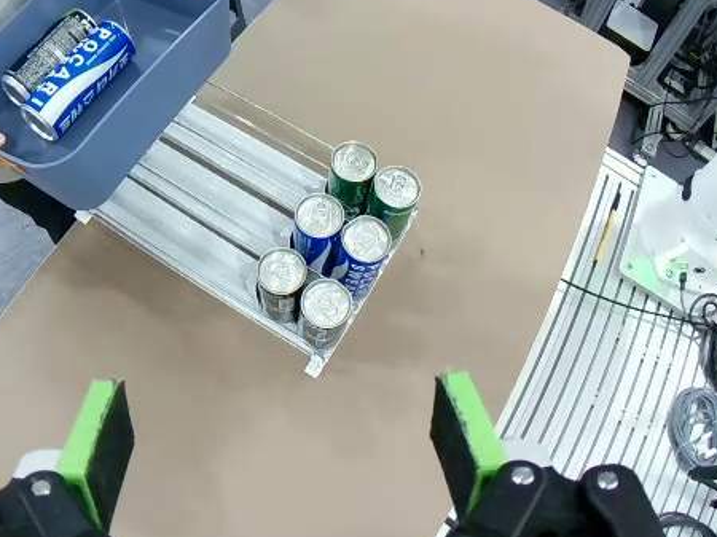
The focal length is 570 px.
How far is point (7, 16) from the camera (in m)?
0.561
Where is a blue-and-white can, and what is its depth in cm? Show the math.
Position in the image: (364, 252)
Endpoints: (339, 246), (381, 266)
Span in pixels = √((381 − 339)² + (266 − 246)²) = 47 px
Real span ≈ 4.7 cm
Distance = focal length × real span / span in pixels = 570 × 4.7 / 47 = 57.0 cm
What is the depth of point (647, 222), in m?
0.868
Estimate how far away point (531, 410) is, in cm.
76.4
